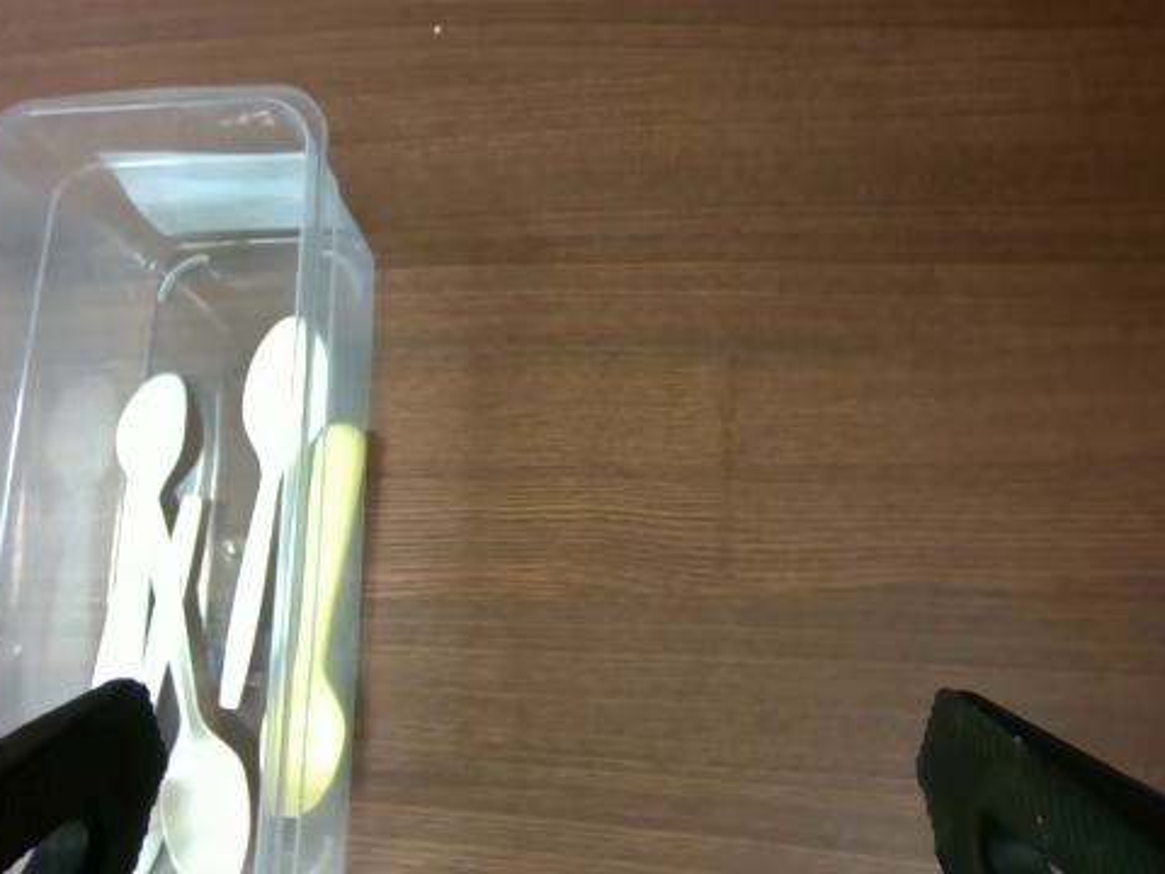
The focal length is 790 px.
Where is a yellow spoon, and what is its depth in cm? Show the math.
Pixel: (316, 717)
Edge pixels: (300, 815), (326, 429)
Span in the image = √((326 − 300)² + (815 − 429)²) = 387 px
Real span ≈ 15.4 cm
Depth = focal length × real span ÷ span in the image = 790 × 15.4 ÷ 387 = 31.4 cm
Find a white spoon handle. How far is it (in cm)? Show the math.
Pixel: (241, 596)
Edge pixels: (227, 708), (272, 472)
Span in the image = √((272 − 227)² + (708 − 472)²) = 240 px
Real span ≈ 10.2 cm
Depth = focal length × real span ÷ span in the image = 790 × 10.2 ÷ 240 = 33.6 cm
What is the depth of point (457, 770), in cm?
32.1
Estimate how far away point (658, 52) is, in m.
0.385
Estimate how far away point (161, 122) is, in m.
0.297
